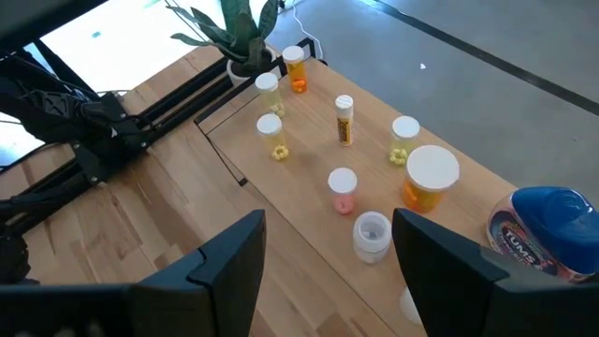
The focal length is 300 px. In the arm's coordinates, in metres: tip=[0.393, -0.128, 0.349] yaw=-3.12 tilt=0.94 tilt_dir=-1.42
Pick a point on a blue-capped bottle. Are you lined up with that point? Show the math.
Blue-capped bottle: at (544, 220)
Spot straight below the gripper: (357, 323)
Error right in the picture ≈ 0.141 m
Error up in the picture ≈ 0.042 m
Picture right, in the arm's axes = (cos(yaw), sin(yaw)) = (cos(-3.12), sin(-3.12)) = (-1.000, -0.022)
Picture up, in the arm's axes = (-sin(yaw), cos(yaw)) = (0.022, -1.000)
Move = error right * picture right + error up * picture up = 0.141 * (-1.000, -0.022) + 0.042 * (0.022, -1.000) = (-0.140, -0.045) m
Target = tip + move = (0.393, -0.128) + (-0.140, -0.045) = (0.253, -0.173) m
Distance to move = sqrt((-0.140)^2 + (-0.045)^2) = 0.147 m
Lined up (within 0.02 m)? 0.147 >= 0.02, so no
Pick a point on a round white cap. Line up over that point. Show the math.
Round white cap: at (342, 177)
Spot straight below the gripper: (357, 323)
Error right in the picture ≈ -0.001 m
Error up in the picture ≈ 0.102 m
Picture right, in the arm's axes = (cos(yaw), sin(yaw)) = (cos(-3.12), sin(-3.12)) = (-1.000, -0.022)
Picture up, in the arm's axes = (-sin(yaw), cos(yaw)) = (0.022, -1.000)
Move = error right * picture right + error up * picture up = -0.001 * (-1.000, -0.022) + 0.102 * (0.022, -1.000) = (0.003, -0.102) m
Target = tip + move = (0.393, -0.128) + (0.003, -0.102) = (0.396, -0.230) m
Distance to move = sqrt(0.003^2 + (-0.102)^2) = 0.102 m
Lined up before the move (within 0.02 m)? 0.102 >= 0.02, so no
